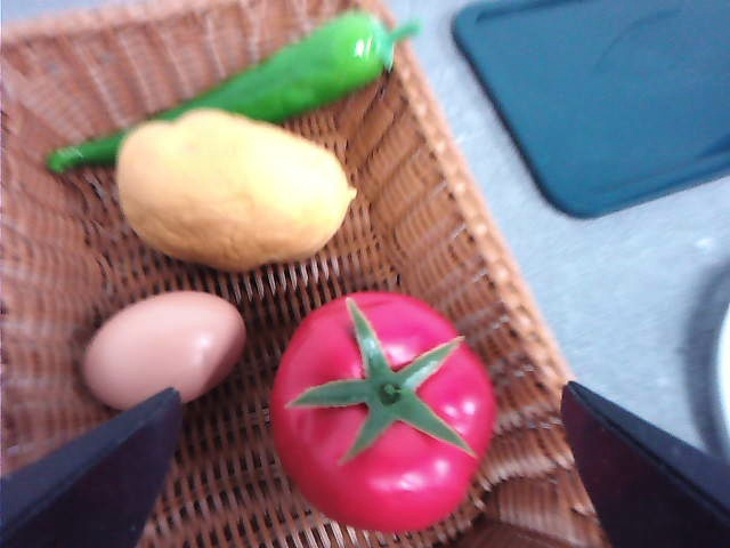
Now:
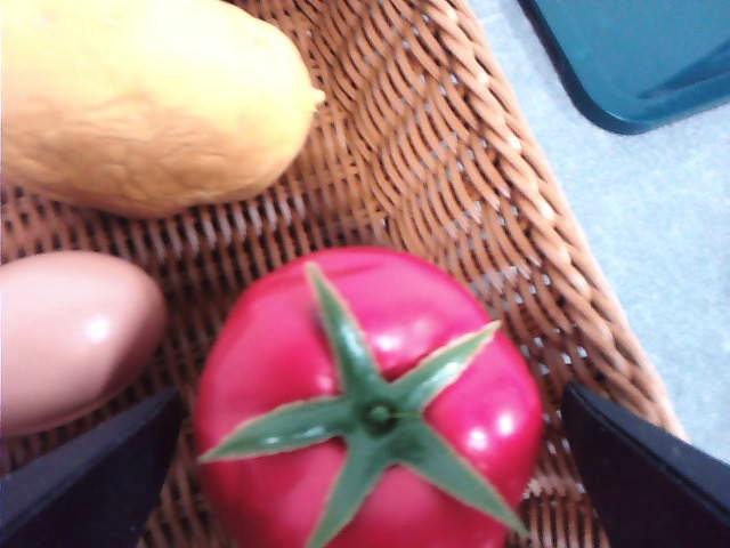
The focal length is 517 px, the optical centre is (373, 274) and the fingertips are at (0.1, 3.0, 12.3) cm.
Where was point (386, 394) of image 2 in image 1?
[393, 379]
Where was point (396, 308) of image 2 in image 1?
[400, 328]
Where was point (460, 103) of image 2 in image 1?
[447, 201]
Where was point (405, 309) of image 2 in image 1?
[406, 329]
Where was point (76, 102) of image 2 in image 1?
[206, 198]
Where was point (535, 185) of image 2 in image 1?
[496, 255]
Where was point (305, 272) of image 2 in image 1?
[345, 303]
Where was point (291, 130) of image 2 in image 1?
[334, 215]
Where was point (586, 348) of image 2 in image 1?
[530, 365]
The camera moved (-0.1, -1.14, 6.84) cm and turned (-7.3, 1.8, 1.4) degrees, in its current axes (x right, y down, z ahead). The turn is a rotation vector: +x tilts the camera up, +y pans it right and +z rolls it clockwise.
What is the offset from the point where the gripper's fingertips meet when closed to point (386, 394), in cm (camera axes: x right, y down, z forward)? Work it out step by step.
Match in image 1: (393, 379)
Lens distortion: small
Corrected for the turn = (393, 379) rotated by (7.3, -1.8, -1.4) degrees = (378, 311)
Shift in y = 311 - 394 = -83 px
Pixels from centre = 311 - 274 = 37 px
Depth = (focal length * move down - pixels from centre * move ahead) / shift = (517 * (-1.14) - 37 * 6.84) / (-83) = (-589.38 - 253.08) / (-83) = -842.46 / (-83) = 10.2 cm
Right of the camera = (x - centre x) * depth / focal length = (386 - 373) * 10.2 / 517 = 0.3 cm
Down from the camera = (y - centre y) * depth / focal length = (394 - 274) * 10.2 / 517 = 2.4 cm
From the fingertips = (right, down, depth) - fingertips = (0.3, 2.4, 10.2) - (0.1, 3.0, 12.3) = (0.2, -0.6, -2.1) cm
Would closing now pinch that exact spot? maybe
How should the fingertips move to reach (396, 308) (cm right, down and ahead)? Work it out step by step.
Match in image 1: (400, 328)
Lens distortion: small
Corrected for the turn = (400, 328) rotated by (7.3, -1.8, -1.4) degrees = (384, 261)
Shift in y = 261 - 308 = -47 px
Pixels from centre = 261 - 274 = -13 px
Depth = (focal length * move down - pixels from centre * move ahead) / shift = (517 * (-1.14) - (-13) * 6.84) / (-47) = (-589.38 - (-88.92)) / (-47) = -500.46 / (-47) = 10.6 cm
Right of the camera = (x - centre x) * depth / focal length = (396 - 373) * 10.6 / 517 = 0.5 cm
Down from the camera = (y - centre y) * depth / focal length = (308 - 274) * 10.6 / 517 = 0.7 cm
From the fingertips = (right, down, depth) - fingertips = (0.5, 0.7, 10.6) - (0.1, 3.0, 12.3) = (0.4, -2.3, -1.7) cm
Would closing now pinch that exact spot? no
